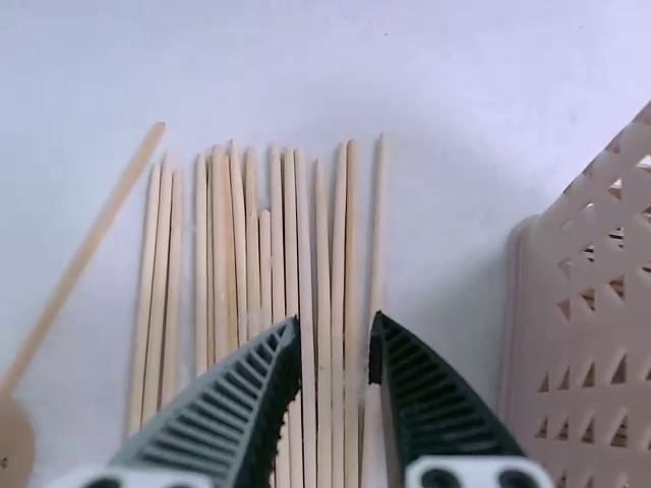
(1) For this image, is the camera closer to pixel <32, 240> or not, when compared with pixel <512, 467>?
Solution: No
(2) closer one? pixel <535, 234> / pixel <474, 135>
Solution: Pixel <535, 234>
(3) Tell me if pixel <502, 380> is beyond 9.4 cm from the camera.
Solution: Yes
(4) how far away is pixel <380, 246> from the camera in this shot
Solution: 21.8 cm
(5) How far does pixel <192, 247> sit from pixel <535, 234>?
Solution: 15.4 cm
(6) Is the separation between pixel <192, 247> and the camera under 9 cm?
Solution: No
